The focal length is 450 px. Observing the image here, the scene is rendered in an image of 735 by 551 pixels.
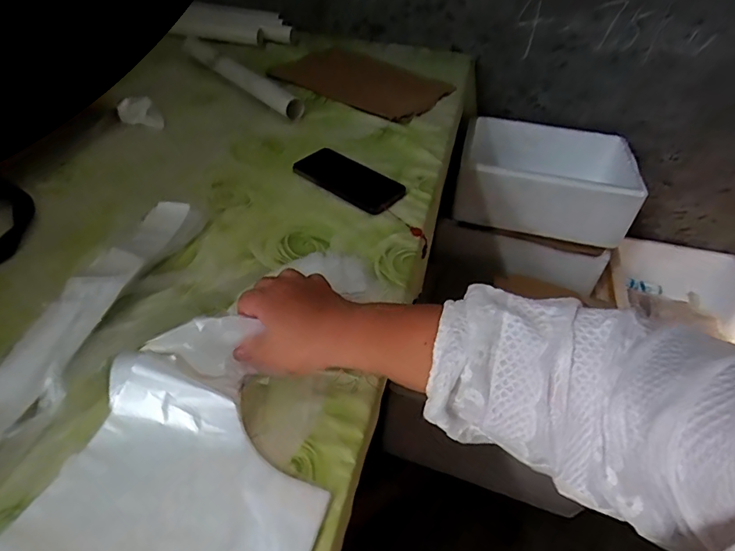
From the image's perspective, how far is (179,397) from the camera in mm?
389

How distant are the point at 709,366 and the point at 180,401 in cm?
38.1

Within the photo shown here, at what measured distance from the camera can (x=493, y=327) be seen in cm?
32.9

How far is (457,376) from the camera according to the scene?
0.33m

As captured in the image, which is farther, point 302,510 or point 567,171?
point 567,171

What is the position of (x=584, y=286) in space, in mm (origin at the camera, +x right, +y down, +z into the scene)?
(522, 26, 1088)

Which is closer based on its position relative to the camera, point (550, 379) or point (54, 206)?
point (550, 379)

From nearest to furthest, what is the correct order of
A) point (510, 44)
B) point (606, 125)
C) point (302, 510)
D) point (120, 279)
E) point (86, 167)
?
point (302, 510)
point (120, 279)
point (86, 167)
point (510, 44)
point (606, 125)

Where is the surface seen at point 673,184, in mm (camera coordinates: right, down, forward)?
(813, -242, 1206)

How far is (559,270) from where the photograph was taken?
3.513 ft

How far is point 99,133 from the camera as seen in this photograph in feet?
2.39

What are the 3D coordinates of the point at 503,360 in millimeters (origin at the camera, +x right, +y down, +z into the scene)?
(98, 61, 327)

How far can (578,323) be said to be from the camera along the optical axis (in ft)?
1.05

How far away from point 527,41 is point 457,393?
3.003 ft

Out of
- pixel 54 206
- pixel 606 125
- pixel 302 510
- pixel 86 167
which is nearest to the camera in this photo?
pixel 302 510

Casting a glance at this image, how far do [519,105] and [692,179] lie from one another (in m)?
0.51

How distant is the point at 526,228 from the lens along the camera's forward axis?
103.1cm

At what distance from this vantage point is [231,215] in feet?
1.98

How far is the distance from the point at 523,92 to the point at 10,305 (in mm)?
1081

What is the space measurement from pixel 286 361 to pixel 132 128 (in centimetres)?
55.7

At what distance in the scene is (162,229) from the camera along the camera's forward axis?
0.56 meters

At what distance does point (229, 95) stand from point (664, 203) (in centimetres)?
117.4
